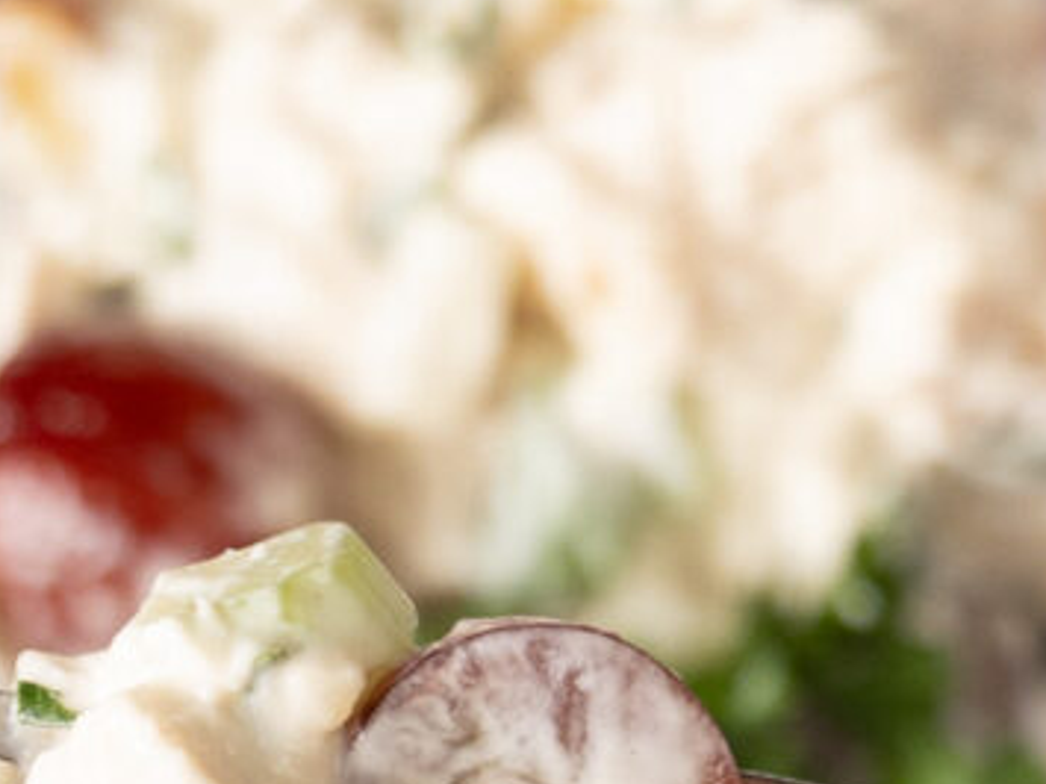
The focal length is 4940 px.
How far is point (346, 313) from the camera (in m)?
0.315
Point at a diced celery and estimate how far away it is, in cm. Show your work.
Position in the image: (254, 614)
Edge pixels: (22, 667), (399, 585)
Span in the image = √((399 - 22)² + (667 - 585)²) = 386 px
Actual span ≈ 1.8 cm
Depth = focal length × actual span / span in the image = 4940 × 1.8 / 386 = 23.0 cm
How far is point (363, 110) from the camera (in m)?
0.316
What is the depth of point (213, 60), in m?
0.319
